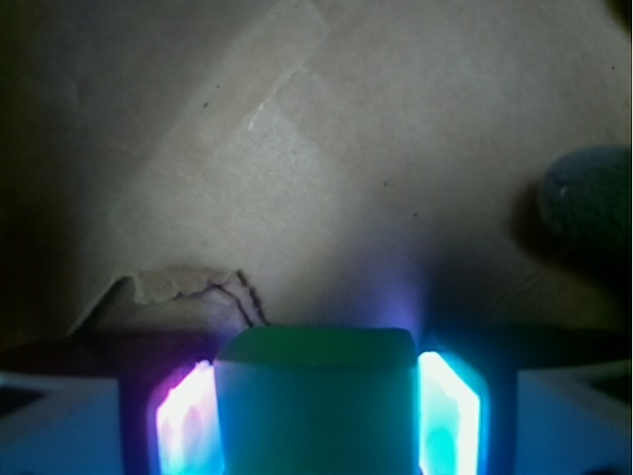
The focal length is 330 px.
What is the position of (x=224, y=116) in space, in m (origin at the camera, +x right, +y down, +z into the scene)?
(-0.015, -0.025, 0.064)

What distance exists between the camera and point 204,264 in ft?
0.22

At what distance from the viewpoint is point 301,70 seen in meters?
0.06

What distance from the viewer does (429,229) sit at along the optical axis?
60 millimetres

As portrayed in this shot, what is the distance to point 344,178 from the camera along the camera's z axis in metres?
0.06

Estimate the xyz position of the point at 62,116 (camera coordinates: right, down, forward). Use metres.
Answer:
(-0.052, -0.027, 0.067)

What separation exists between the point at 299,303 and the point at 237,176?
0.091 feet

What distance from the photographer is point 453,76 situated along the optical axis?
5.6 cm

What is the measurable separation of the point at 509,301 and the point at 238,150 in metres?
0.06

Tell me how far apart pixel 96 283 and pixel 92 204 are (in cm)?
1.7

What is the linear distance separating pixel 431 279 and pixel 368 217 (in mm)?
17

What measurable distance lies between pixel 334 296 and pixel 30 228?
7.0cm

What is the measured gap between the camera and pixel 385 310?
63 millimetres

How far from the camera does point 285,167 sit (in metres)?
0.06

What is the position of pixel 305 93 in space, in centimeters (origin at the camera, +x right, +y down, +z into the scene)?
(0.1, -2.8, 6.1)

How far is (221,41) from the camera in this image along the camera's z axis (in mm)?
62

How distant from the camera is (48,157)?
0.07 metres

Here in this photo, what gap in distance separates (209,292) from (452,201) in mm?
50
